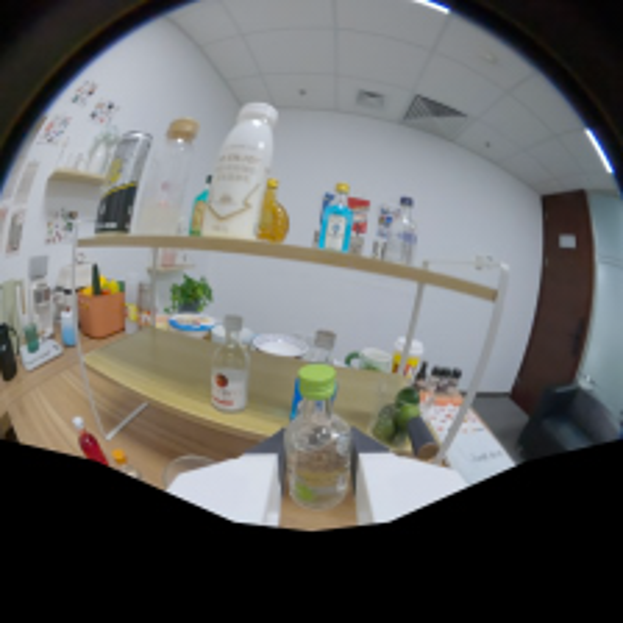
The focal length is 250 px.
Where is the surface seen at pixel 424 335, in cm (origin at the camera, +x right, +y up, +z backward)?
(100.8, -19.6, -201.5)

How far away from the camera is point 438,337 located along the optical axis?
2011mm

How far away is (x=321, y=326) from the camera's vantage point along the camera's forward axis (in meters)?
2.06

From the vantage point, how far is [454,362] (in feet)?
6.71

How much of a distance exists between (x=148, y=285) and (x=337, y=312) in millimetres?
1571

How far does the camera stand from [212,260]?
2004mm

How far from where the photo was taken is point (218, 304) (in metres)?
2.08

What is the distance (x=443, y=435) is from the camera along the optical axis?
41.7cm

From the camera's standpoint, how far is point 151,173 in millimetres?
182

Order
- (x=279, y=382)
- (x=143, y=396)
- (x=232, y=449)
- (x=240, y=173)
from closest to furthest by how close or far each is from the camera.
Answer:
(x=240, y=173)
(x=143, y=396)
(x=279, y=382)
(x=232, y=449)

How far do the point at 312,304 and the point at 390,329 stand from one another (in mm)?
707

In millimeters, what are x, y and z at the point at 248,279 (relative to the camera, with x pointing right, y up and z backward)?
(-536, 289, -2019)

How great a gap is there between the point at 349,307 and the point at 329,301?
0.17m

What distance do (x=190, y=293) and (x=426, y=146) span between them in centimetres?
235.9

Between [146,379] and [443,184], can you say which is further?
[443,184]

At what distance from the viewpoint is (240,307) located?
81.45 inches

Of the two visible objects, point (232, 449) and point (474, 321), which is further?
point (474, 321)

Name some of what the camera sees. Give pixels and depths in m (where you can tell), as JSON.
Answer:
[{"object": "dark door", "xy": [563, 298]}, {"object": "amber bottle", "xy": [273, 215], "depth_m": 0.290}, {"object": "wooden table", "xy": [43, 404]}, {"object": "panelled ceiling", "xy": [362, 62]}, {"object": "orange container", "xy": [101, 312]}, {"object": "clear glass", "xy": [179, 468]}]
